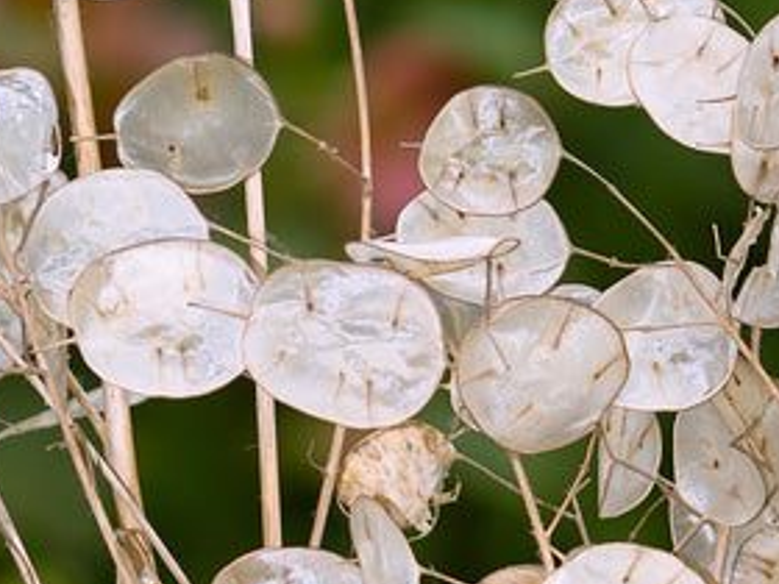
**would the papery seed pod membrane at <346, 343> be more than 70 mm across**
no

